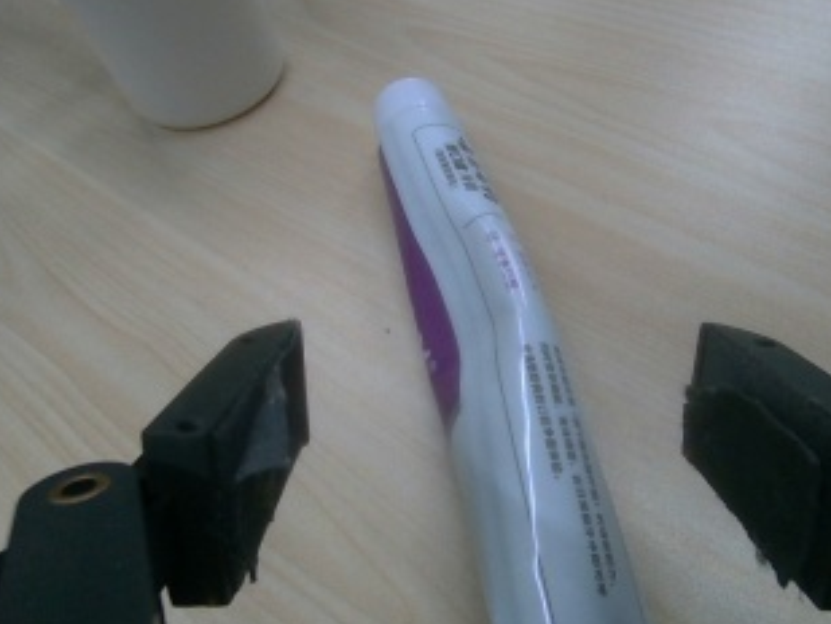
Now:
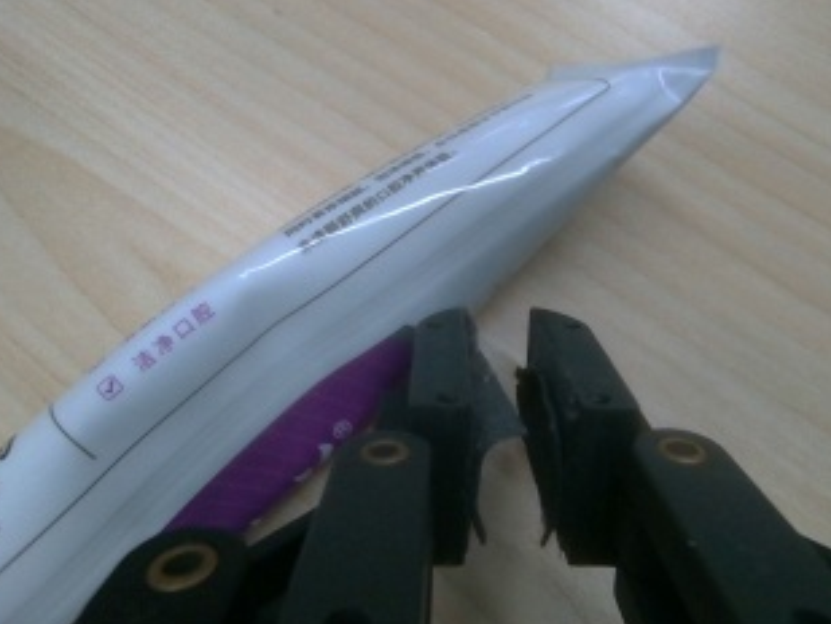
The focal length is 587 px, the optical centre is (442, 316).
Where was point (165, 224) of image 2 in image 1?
[499, 45]
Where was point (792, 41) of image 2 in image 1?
out of view
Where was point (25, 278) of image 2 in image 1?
[437, 67]
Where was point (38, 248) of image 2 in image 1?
[441, 58]
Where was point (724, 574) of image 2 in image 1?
on the gripper
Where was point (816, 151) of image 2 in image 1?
out of view
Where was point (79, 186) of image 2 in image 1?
[454, 37]
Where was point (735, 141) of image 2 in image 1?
out of view
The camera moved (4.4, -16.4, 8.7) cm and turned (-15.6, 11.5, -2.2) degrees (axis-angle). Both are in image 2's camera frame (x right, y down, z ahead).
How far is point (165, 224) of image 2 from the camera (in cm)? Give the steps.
Same point in image 1: (499, 45)
Lens distortion: small
Corrected for the turn = (499, 45) rotated by (15.6, -11.5, 2.2) degrees = (395, -182)
Disparity in y = -182 - 224 = -406 px
Pixels from centre = -182 - 316 = -498 px
Depth = (focal length * move down - pixels from centre * move ahead) / disparity = (587 * (-16.4) - (-498) * 8.7) / (-406) = (-9626.8 - (-4332.6)) / (-406) = -5294.2 / (-406) = 13.0 cm
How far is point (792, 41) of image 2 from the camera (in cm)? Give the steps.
Same point in image 1: out of view, so can't triangulate
Estimated depth ~ 15.8 cm
